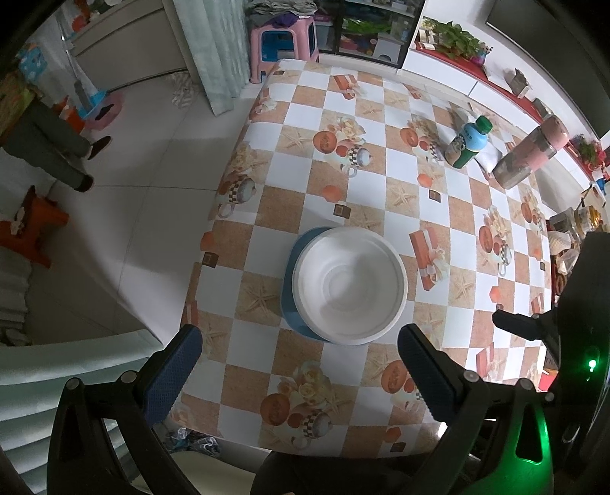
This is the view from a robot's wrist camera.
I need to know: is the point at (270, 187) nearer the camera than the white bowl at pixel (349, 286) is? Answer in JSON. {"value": false}
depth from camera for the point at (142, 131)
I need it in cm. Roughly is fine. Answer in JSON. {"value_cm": 104}
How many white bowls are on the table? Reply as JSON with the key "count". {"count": 1}
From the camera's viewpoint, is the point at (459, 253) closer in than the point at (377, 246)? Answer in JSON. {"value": false}
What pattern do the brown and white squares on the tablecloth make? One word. Checkered
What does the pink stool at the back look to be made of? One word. Plastic
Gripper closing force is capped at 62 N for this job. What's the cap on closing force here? Closing force is capped at 62 N.
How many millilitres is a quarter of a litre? 250 millilitres
